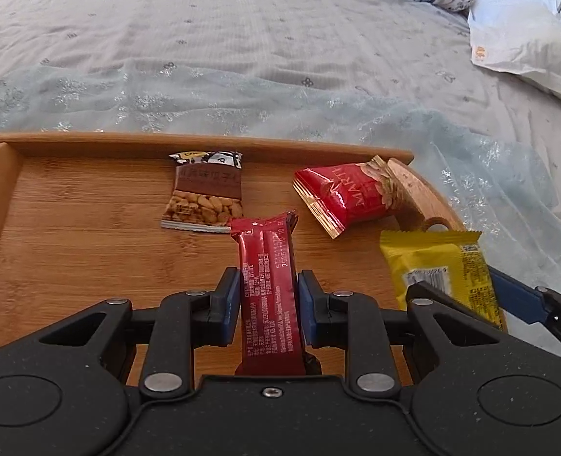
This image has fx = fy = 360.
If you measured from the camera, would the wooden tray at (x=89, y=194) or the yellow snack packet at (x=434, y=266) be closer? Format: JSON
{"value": "yellow snack packet"}
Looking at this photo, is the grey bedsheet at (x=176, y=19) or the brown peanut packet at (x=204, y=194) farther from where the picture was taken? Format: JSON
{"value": "grey bedsheet"}
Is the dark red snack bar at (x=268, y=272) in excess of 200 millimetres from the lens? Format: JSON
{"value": false}
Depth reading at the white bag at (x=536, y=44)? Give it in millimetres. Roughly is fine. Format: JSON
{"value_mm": 637}
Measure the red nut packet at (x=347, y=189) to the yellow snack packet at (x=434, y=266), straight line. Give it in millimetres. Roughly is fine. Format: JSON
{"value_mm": 82}
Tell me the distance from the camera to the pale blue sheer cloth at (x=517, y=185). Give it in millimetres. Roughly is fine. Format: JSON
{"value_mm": 333}
